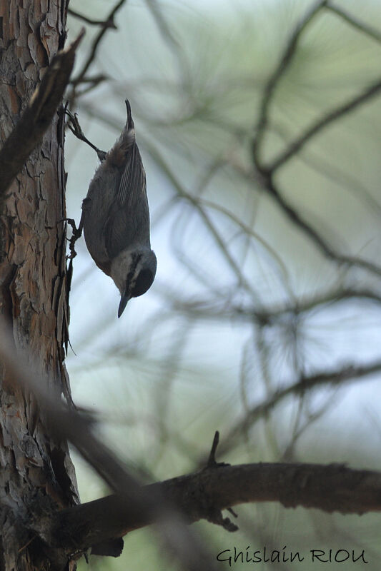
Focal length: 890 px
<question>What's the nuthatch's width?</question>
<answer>roughly 37 mm</answer>
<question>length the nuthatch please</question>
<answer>roughly 118 mm</answer>
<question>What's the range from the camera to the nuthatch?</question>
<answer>roughly 493 mm</answer>
